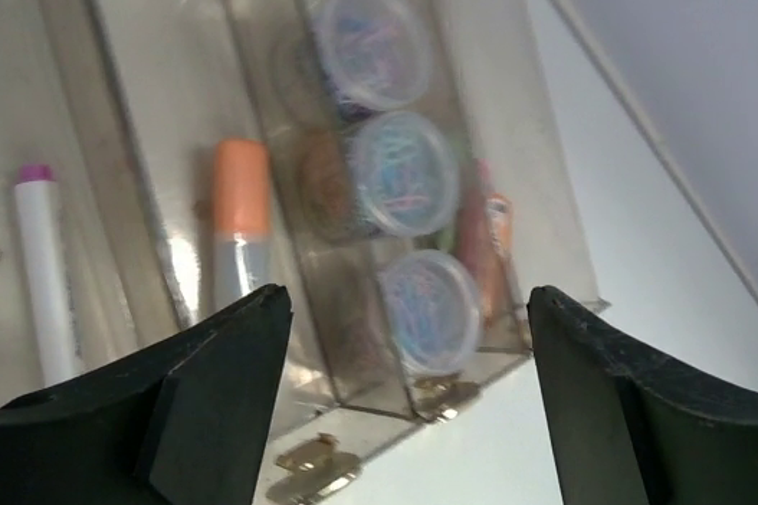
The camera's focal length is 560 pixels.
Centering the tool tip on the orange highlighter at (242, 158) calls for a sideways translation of 3 inches to the left.
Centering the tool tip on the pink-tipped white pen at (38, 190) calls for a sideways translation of 5 inches to the left.
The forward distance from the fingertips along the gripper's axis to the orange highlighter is 4 inches.
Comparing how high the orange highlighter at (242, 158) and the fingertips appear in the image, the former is higher.
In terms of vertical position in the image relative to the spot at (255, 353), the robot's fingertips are further up.
